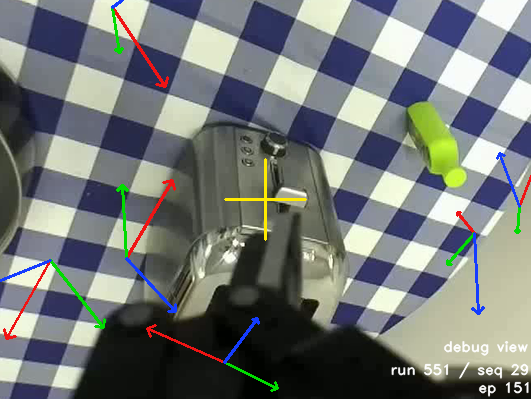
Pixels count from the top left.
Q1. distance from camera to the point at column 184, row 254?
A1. 54.5 cm

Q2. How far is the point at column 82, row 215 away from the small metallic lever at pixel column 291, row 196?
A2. 26.4 cm

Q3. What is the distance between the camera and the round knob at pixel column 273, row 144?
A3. 60.0 cm

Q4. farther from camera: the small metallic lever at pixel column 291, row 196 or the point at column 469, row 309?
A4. the point at column 469, row 309

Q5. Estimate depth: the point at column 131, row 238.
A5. 70.7 cm

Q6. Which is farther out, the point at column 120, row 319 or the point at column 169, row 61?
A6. the point at column 169, row 61

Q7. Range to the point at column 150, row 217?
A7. 69.6 cm

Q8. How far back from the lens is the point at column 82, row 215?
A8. 68.3 cm

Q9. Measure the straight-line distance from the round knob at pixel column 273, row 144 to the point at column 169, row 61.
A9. 12.7 cm

